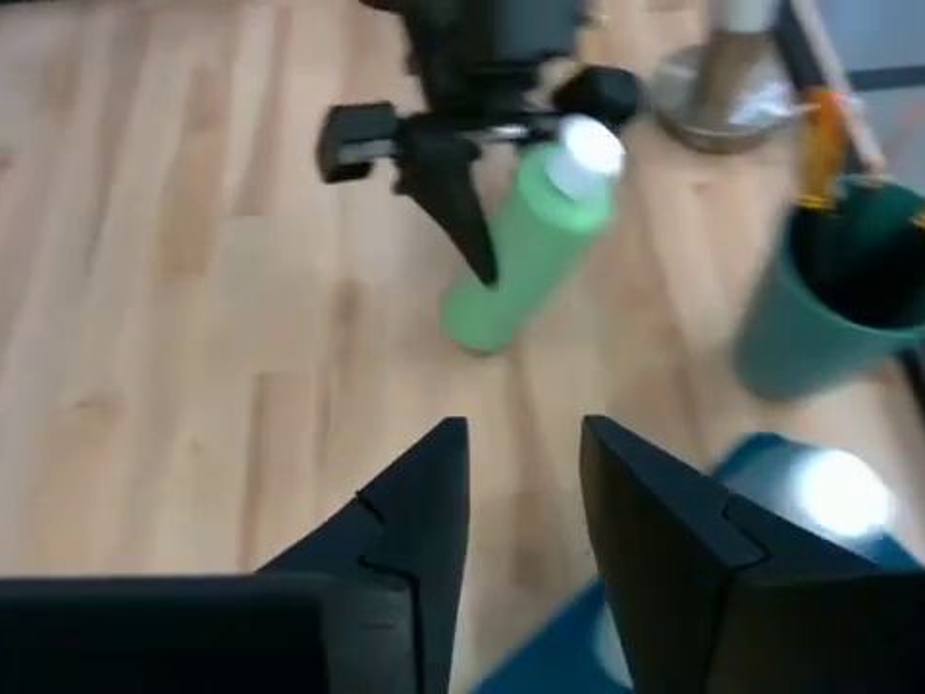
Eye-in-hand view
- Robot, is the teal cup @ (850, 290) under 50 cm from your finger tips? Answer yes or no.
- yes
